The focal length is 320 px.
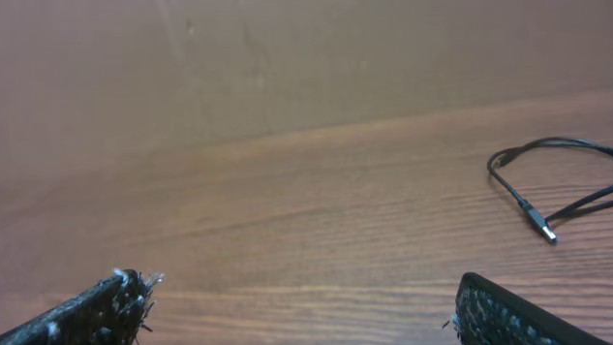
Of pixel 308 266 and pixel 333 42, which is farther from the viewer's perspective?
pixel 333 42

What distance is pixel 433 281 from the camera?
27.5 centimetres

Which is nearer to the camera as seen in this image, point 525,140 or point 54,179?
point 525,140

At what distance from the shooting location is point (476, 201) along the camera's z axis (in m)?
0.35

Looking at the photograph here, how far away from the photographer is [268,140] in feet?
2.04

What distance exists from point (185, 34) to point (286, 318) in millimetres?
516

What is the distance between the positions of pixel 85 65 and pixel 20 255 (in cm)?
37.5

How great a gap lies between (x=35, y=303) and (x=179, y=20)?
1.545ft

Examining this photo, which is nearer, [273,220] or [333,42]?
[273,220]

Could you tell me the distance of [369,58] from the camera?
21.34 inches

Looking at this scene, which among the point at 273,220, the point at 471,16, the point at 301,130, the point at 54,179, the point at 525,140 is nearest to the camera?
the point at 273,220

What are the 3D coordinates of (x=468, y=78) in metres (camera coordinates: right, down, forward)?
(0.277, -0.160, 0.536)

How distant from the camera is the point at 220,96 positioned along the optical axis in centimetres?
61.4

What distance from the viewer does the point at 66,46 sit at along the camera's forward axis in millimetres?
606

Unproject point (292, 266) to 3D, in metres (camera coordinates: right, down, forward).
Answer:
(-0.014, 0.097, 0.324)

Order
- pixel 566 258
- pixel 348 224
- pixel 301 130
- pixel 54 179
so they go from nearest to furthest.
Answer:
pixel 566 258 → pixel 348 224 → pixel 301 130 → pixel 54 179

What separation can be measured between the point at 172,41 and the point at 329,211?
44.0 cm

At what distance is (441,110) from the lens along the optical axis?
56.5cm

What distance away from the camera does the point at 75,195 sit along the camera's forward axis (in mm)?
594

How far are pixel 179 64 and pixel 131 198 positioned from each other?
263 mm

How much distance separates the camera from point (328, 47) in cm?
54.1

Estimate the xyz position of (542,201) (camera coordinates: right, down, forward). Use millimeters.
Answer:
(248, 30, 327)

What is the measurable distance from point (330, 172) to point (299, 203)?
77 millimetres
